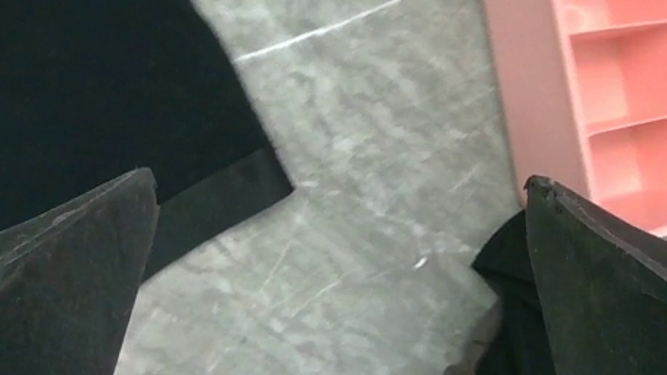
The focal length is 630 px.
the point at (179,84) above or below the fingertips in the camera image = above
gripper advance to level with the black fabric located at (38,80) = 130 millimetres
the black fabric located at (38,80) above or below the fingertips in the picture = above
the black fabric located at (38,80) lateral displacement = left by 156 millimetres
